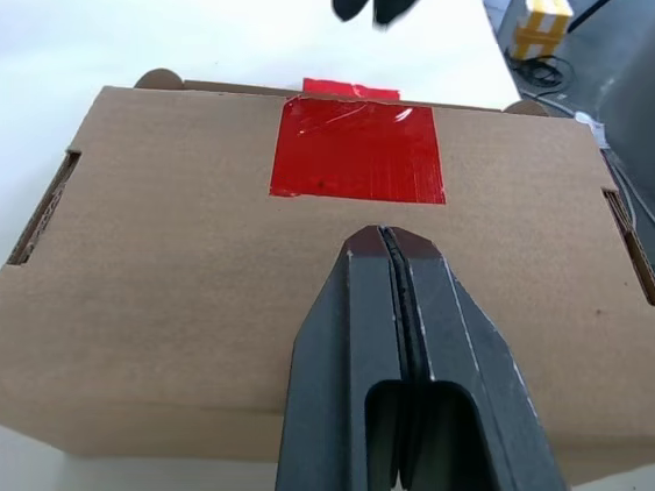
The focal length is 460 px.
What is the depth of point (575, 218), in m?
0.118
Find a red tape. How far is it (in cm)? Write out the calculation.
Position in the image: (358, 151)
Opposite edges: (276, 145), (438, 155)
Span in the image = √((438 - 276)² + (155 - 145)²) = 162 px
Real span ≈ 4.5 cm
Depth = focal length · real span / span in the image = 460 · 4.5 / 162 = 12.8 cm
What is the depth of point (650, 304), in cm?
10.6
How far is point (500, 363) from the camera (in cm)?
6.1
